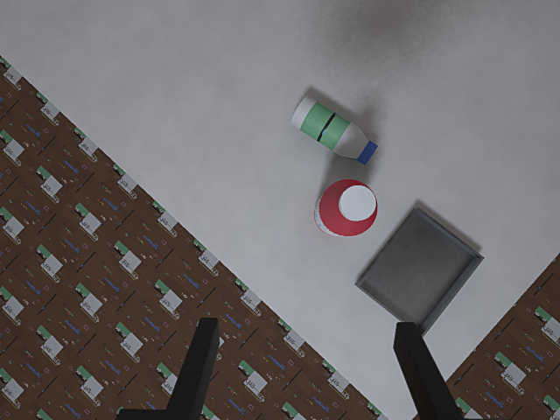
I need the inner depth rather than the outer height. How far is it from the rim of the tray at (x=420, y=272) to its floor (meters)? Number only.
0.017
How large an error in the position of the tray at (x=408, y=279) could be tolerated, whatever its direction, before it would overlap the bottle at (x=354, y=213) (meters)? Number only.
0.048
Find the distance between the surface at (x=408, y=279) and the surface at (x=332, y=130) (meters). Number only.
0.218
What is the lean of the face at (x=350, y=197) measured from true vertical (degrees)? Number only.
90
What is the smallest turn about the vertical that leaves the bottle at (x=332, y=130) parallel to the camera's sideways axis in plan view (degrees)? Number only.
34
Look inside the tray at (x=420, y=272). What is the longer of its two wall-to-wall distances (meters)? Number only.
0.123
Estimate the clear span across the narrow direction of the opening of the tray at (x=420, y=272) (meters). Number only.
0.097
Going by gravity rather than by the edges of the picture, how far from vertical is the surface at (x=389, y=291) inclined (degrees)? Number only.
90
